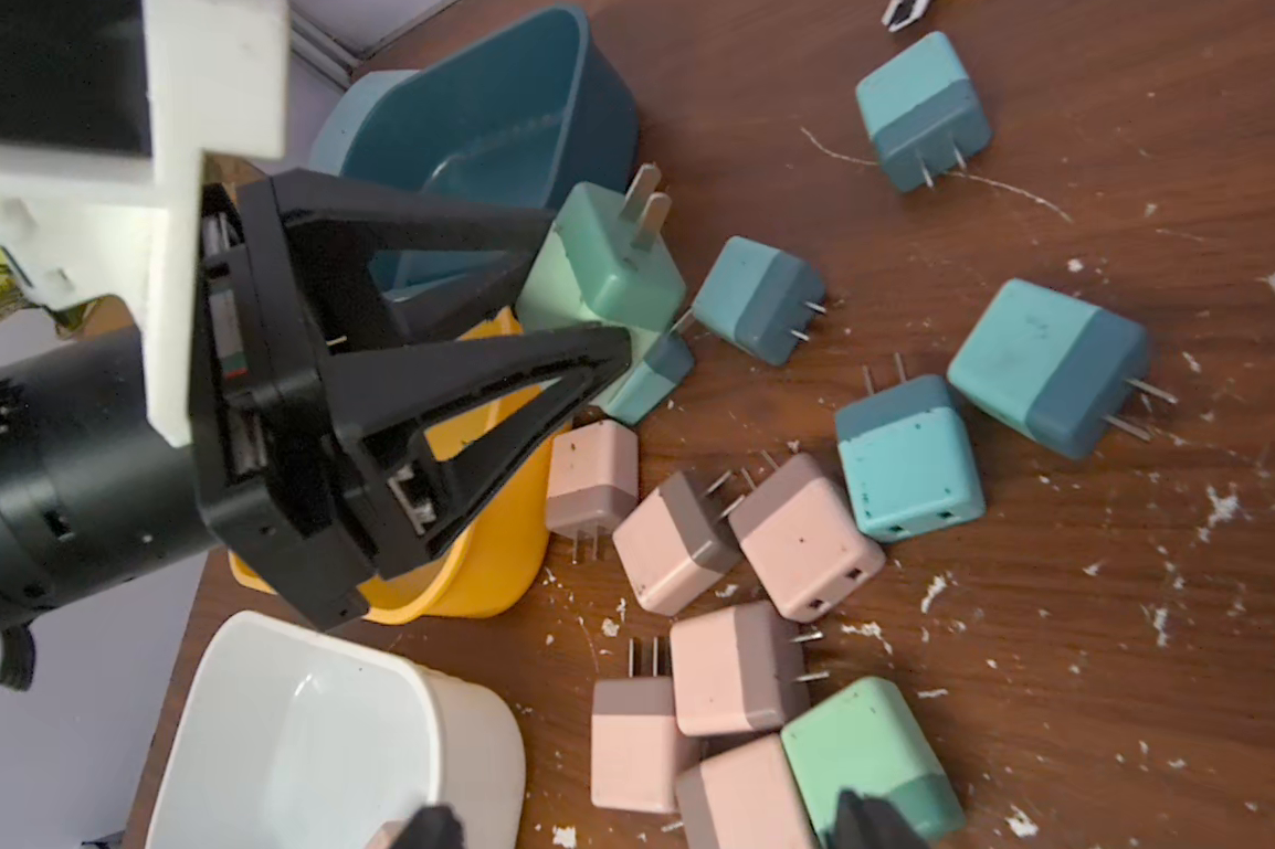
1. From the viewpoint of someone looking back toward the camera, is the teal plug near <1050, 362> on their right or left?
left
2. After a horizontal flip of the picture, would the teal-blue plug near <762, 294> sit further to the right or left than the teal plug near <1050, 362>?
right
